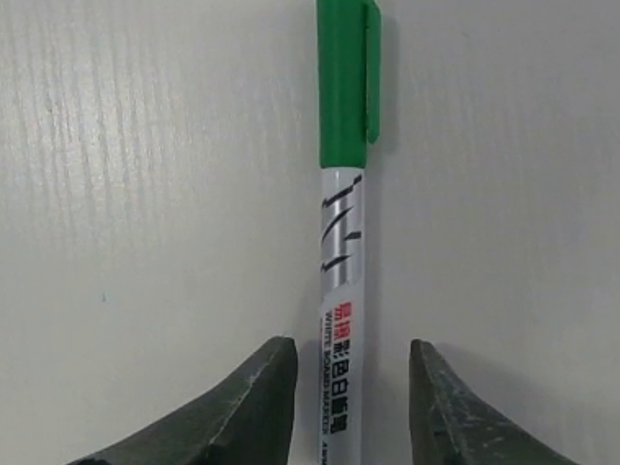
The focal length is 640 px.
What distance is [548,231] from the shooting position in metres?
0.15

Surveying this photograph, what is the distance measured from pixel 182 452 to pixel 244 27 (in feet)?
0.36

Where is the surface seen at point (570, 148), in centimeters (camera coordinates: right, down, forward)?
(6.3, -2.0, 15.0)

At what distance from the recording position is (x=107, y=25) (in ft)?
0.54

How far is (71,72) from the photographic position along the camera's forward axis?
166mm

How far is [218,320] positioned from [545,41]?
0.341ft

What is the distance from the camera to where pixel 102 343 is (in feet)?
0.53

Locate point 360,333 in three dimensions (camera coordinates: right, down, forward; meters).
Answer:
(0.012, 0.024, 0.150)

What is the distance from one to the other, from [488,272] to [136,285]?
0.283 ft

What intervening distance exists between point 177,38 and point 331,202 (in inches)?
2.18

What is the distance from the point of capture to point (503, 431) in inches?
3.45

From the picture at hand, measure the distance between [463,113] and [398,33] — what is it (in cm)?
2.5

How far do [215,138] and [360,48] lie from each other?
41 millimetres

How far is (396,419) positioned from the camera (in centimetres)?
15.3

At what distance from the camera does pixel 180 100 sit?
0.532ft

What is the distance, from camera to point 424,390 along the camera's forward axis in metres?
0.10

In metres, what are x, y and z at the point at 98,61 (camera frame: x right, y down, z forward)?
(-0.051, -0.041, 0.165)

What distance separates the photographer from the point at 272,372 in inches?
4.67
